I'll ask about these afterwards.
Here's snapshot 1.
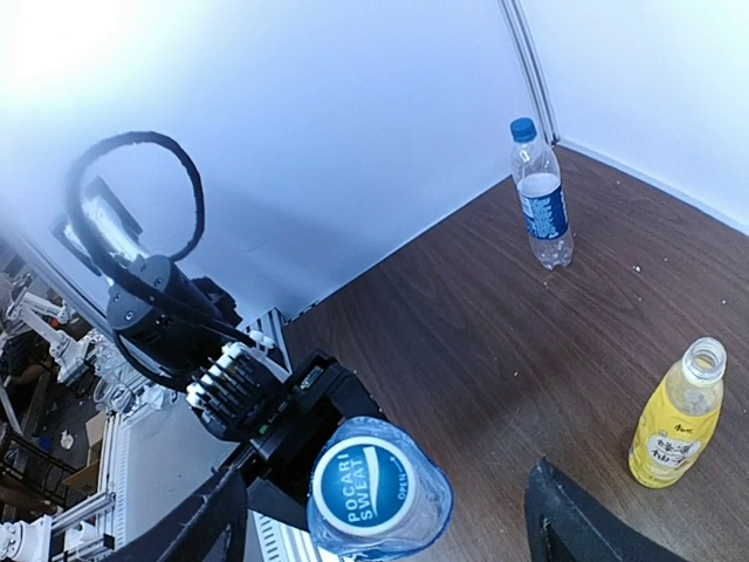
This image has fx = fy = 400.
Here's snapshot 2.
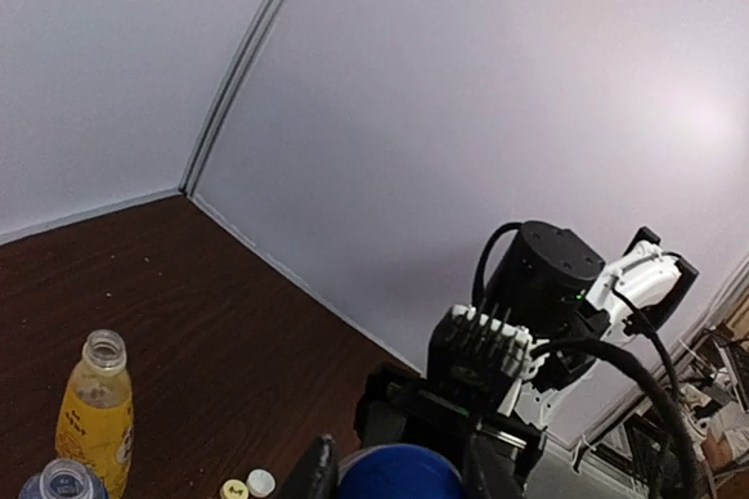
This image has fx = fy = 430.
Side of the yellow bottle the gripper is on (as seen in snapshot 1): left
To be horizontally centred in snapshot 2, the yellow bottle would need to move right.
